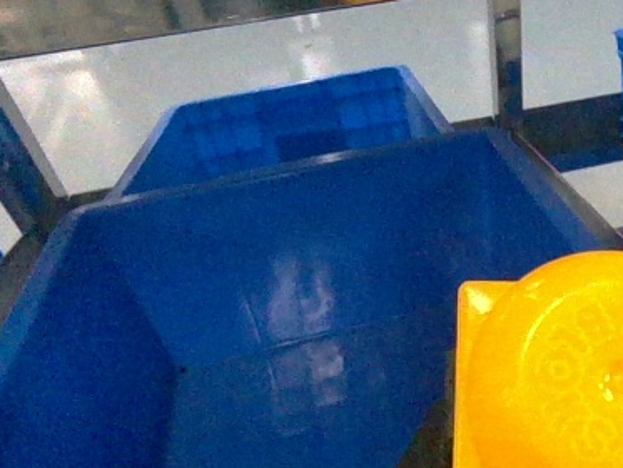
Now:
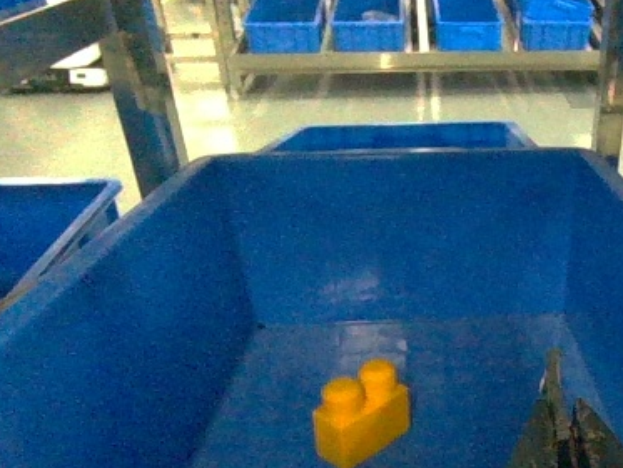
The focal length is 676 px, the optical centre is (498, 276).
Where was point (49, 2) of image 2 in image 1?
out of view
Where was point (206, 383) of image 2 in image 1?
[141, 466]
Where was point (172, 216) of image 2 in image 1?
[58, 307]
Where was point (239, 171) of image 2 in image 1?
[119, 224]
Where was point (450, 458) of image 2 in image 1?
out of view
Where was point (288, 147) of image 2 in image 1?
[162, 142]
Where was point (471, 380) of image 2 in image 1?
[417, 395]
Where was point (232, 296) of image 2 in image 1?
[145, 356]
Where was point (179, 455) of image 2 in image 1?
out of view
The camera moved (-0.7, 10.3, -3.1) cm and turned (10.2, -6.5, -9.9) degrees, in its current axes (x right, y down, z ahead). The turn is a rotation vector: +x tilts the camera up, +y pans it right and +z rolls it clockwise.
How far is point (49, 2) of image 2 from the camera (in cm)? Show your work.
Same point in image 1: out of view, so can't triangulate
Depth ≈ 75.2 cm
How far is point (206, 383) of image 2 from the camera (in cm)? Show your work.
Same point in image 1: (141, 466)
Lens distortion: small
Without the rotation = (141, 466) rotated by (-10.2, 6.5, 9.9) degrees = (179, 529)
Disparity in y = 529 − 383 = 146 px
Pixels from centre = 529 − 276 = 253 px
Depth = (focal length × move down − pixels from centre × move ahead) / disparity = (676 × 10.3 − 253 × (-3.1)) / 146 = (6962.8 − (-784.3)) / 146 = 7747.1 / 146 = 53.1 cm
